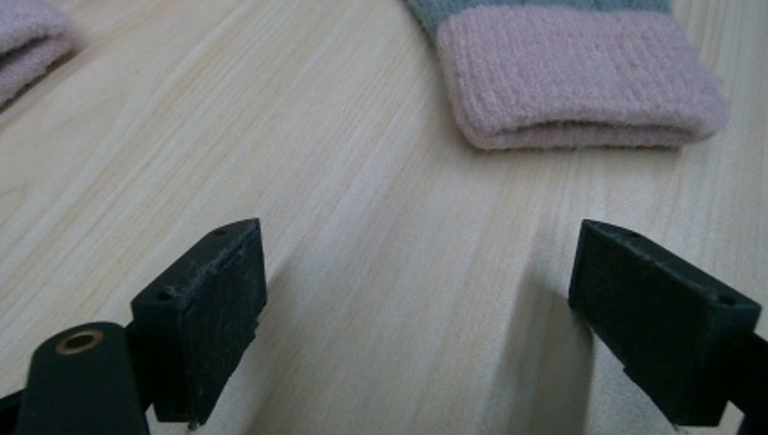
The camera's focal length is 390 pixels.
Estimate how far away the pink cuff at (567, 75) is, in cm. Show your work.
Real span ≈ 8.7 cm
Edges: (442, 75), (712, 75)
Span in the image = 712 − 442 = 270 px
Depth = focal length × real span / span in the image = 390 × 8.7 / 270 = 12.6 cm
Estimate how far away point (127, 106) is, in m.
0.136
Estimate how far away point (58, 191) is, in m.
0.120
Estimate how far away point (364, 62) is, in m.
0.147
